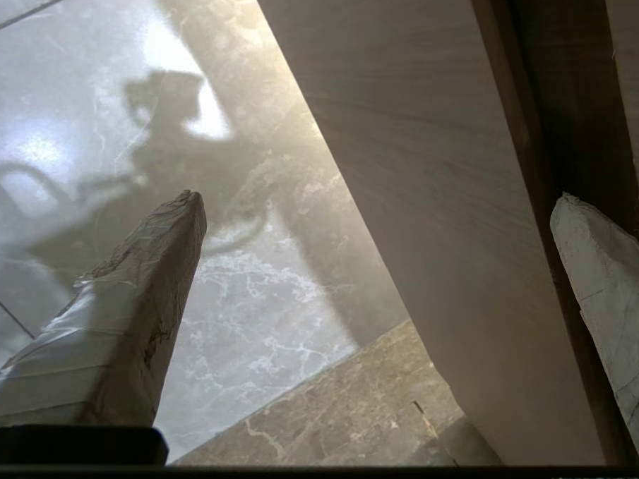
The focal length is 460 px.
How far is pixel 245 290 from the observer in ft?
2.119

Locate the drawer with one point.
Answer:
(440, 214)

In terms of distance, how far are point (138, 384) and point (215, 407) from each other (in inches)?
26.19

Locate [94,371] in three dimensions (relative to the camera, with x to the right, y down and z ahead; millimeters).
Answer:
(-34, 20, 71)

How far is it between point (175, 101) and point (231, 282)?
0.245 m

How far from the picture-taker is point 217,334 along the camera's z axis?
656 mm

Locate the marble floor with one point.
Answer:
[66, 121]

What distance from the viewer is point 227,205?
604mm

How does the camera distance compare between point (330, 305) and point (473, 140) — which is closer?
point (473, 140)

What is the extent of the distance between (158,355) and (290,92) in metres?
0.534

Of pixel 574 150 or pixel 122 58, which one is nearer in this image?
pixel 574 150

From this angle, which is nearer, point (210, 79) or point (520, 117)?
point (520, 117)

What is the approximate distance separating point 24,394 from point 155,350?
0.025 meters

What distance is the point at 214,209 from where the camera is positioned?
23.68 inches

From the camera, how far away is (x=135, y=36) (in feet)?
1.707

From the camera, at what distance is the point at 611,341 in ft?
0.295

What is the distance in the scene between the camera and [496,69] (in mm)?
117

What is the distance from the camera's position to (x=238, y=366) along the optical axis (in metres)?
0.681

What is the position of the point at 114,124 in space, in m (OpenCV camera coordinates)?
(-0.240, -0.135, 0.543)
